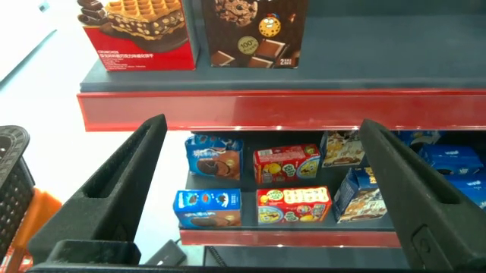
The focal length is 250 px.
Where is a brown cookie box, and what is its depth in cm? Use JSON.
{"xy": [226, 29], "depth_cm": 22.0}
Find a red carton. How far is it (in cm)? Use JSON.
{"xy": [287, 163], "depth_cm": 56.1}
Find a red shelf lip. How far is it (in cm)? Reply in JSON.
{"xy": [415, 108], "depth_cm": 23.2}
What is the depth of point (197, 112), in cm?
24.2
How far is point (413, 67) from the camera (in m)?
0.24
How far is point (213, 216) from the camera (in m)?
0.50
